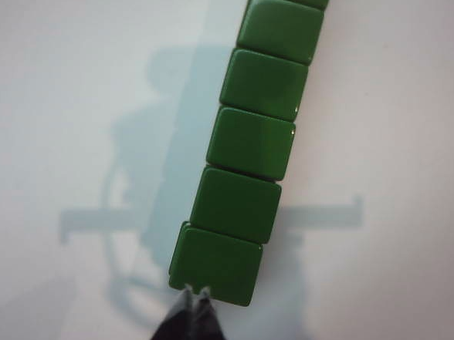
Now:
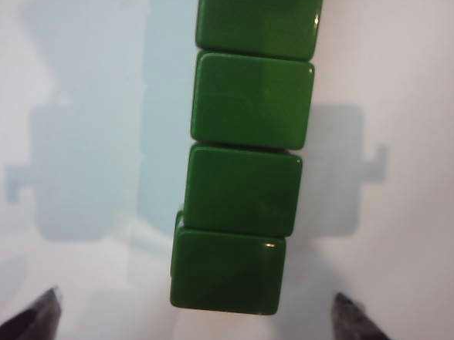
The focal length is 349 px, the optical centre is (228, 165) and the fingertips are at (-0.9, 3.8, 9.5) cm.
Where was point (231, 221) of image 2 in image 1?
[225, 225]
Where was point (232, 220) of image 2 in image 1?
[225, 225]
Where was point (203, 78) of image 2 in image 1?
[221, 122]
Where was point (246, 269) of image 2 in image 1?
[231, 264]
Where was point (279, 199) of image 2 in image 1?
[261, 213]
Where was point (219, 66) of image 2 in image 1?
[233, 116]
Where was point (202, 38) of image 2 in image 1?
[224, 97]
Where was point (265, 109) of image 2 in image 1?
[260, 148]
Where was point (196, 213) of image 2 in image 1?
[200, 216]
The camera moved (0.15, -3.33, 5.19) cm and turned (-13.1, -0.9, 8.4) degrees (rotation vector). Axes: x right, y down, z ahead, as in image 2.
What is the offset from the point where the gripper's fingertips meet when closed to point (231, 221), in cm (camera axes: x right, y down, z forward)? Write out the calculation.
In image 1: (225, 225)
Lens distortion: small
With the camera's turn undone = (225, 225) rotated by (13.1, 0.9, -8.4) degrees = (233, 144)
Shift in y = 144 − 221 = -77 px
Pixels from centre = 144 − 165 = -21 px
Depth = (focal length × move down − pixels from centre × move ahead) / shift = (349 × (-3.33) − (-21) × 5.19) / (-77) = (-1162.17 − (-108.99)) / (-77) = -1053.18 / (-77) = 13.7 cm
Right of the camera = (x − centre x) × depth / focal length = (231 − 228) × 13.7 / 349 = 0.1 cm
Down from the camera = (y − centre y) × depth / focal length = (221 − 165) × 13.7 / 349 = 2.2 cm
Offset = (right, down, depth) − fingertips = (0.1, 2.2, 13.7) − (-0.9, 3.8, 9.5) = (1.0, -1.6, 4.2) cm
Between the fingers? no
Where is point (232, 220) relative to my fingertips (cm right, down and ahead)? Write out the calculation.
In image 1: (225, 225)
Lens distortion: small
With the camera's turn undone = (225, 225) rotated by (13.1, 0.9, -8.4) degrees = (233, 144)
Shift in y = 144 − 220 = -76 px
Pixels from centre = 144 − 165 = -21 px
Depth = (focal length × move down − pixels from centre × move ahead) / shift = (349 × (-3.33) − (-21) × 5.19) / (-76) = (-1162.17 − (-108.99)) / (-76) = -1053.18 / (-76) = 13.9 cm
Right of the camera = (x − centre x) × depth / focal length = (232 − 228) × 13.9 / 349 = 0.2 cm
Down from the camera = (y − centre y) × depth / focal length = (220 − 165) × 13.9 / 349 = 2.2 cm
Offset = (right, down, depth) − fingertips = (0.2, 2.2, 13.9) − (-0.9, 3.8, 9.5) = (1.1, -1.6, 4.4) cm
Between the fingers? no
